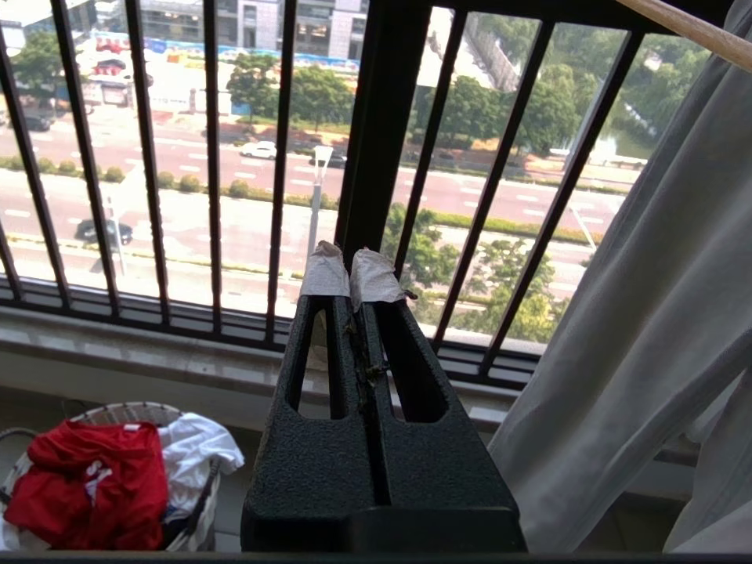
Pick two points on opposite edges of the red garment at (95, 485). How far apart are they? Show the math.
Actual span ≈ 26.6 cm
Endpoints: (15, 484), (166, 487)
Span in pixels = √((166 - 15)² + (487 - 484)²) = 151 px
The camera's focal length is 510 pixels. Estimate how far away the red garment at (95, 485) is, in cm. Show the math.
Distance = focal length · actual span / span in pixels = 510 · 26.6 / 151 = 89.8 cm
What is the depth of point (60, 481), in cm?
88.5
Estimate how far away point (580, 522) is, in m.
0.617
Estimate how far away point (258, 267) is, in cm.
116.2
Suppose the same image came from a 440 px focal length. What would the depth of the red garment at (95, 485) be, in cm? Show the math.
Distance = focal length · actual span / span in pixels = 440 · 26.6 / 151 = 77.5 cm
